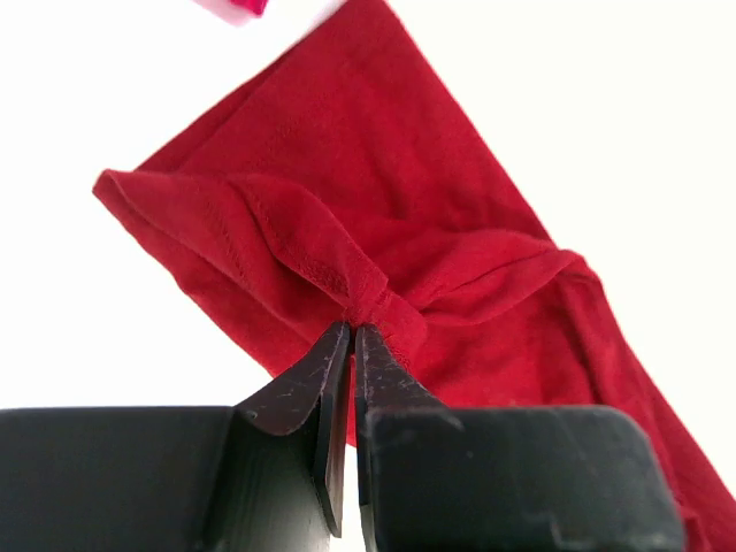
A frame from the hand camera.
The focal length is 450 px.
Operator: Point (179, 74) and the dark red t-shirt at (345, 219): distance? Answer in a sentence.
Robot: The real-world distance between point (179, 74) and the dark red t-shirt at (345, 219) is approximately 0.094 metres.
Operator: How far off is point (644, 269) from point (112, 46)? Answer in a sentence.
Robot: The Euclidean distance from point (112, 46) to point (644, 269) measures 0.290 metres.
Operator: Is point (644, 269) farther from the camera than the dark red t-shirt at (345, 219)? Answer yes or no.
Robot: yes
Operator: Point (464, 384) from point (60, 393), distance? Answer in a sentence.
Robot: The distance separating point (464, 384) and point (60, 393) is roughly 0.185 metres.
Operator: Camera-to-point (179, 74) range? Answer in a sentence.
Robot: The z-distance from the camera to point (179, 74) is 0.192 metres.
